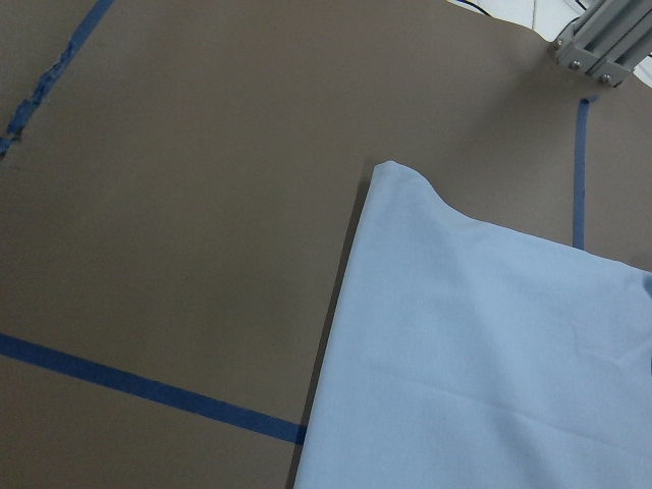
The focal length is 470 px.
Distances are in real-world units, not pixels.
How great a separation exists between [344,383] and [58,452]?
0.493 ft

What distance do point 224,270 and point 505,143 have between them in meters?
0.252

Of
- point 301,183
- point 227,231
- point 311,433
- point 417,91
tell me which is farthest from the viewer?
point 417,91

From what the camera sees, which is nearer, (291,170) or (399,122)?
(291,170)

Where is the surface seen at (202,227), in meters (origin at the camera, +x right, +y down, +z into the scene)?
(-0.078, -0.012, 0.297)

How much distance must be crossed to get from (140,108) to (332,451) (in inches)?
9.86

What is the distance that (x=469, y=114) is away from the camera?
39.1 cm

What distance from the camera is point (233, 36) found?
0.365 meters

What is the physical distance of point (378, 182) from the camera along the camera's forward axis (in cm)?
34.0

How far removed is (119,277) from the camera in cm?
27.3

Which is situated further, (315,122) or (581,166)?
(581,166)

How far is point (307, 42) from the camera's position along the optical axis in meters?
0.380

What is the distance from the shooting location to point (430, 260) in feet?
1.062

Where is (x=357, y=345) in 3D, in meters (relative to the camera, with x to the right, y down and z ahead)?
(0.018, 0.059, 0.285)

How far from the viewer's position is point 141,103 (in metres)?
0.322

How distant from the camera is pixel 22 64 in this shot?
1.026ft

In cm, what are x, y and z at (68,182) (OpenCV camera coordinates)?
(-15.7, -3.9, 28.8)

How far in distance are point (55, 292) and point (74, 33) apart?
7.55 inches

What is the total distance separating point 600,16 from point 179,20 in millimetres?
343

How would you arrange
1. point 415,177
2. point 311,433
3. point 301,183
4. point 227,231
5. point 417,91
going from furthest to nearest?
1. point 417,91
2. point 415,177
3. point 301,183
4. point 227,231
5. point 311,433

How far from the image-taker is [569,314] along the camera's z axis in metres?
0.336

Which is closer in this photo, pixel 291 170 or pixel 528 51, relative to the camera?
pixel 291 170

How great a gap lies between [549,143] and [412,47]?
0.143 m
